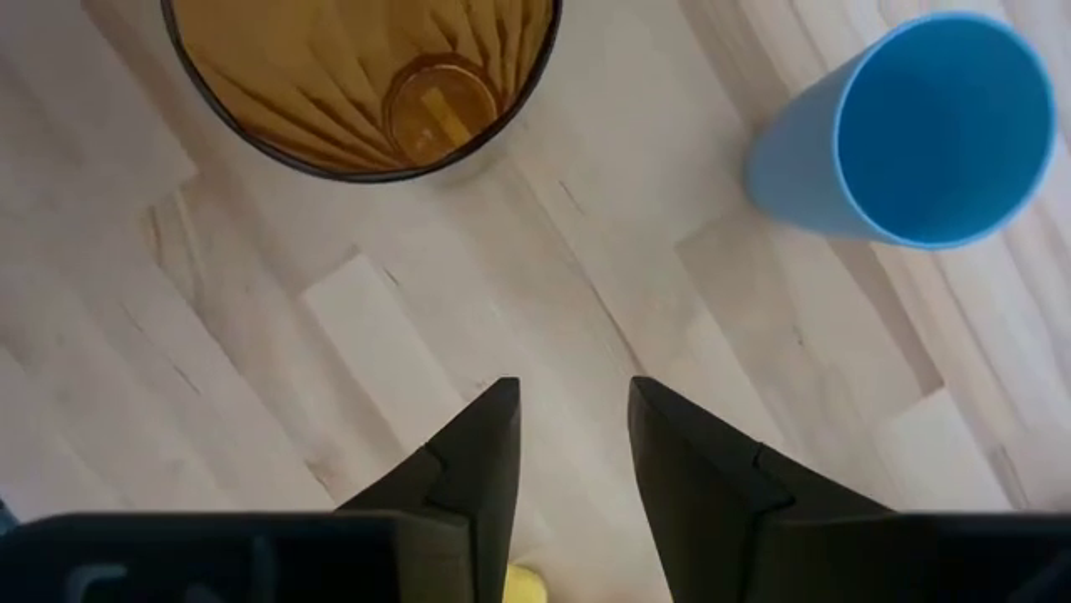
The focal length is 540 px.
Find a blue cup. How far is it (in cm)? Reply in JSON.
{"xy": [914, 136], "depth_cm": 23.7}
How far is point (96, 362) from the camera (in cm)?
28.6
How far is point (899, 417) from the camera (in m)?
0.304
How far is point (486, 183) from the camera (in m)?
0.281
